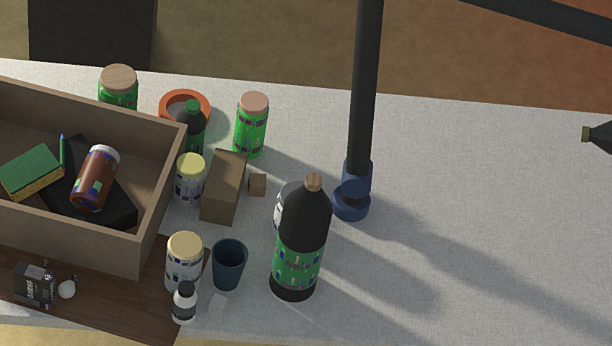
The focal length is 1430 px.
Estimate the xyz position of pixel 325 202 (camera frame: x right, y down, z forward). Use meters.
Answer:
(0.035, 0.051, 2.493)

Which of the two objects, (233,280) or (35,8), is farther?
(35,8)

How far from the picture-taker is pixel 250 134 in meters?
2.809

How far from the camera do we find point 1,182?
268.4 cm

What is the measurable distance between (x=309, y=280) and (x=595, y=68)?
2.173m

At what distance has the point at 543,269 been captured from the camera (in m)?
2.795

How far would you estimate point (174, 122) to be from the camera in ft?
9.039

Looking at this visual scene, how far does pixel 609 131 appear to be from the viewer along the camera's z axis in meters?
2.571

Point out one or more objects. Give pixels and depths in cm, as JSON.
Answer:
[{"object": "cube", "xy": [257, 184], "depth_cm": 279.5}, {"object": "box", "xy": [223, 187], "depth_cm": 272.4}]

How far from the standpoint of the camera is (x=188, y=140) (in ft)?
9.185

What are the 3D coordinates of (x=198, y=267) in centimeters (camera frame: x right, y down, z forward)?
(-19.5, 17.2, 259.0)

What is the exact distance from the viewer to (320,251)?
2.575m

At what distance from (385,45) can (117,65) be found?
1764 millimetres

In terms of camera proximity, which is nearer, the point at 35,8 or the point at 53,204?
the point at 53,204

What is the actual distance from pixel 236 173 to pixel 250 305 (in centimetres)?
26.6

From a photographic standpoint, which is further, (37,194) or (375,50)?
(37,194)

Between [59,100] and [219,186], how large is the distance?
357mm

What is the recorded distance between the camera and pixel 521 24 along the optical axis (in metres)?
4.613
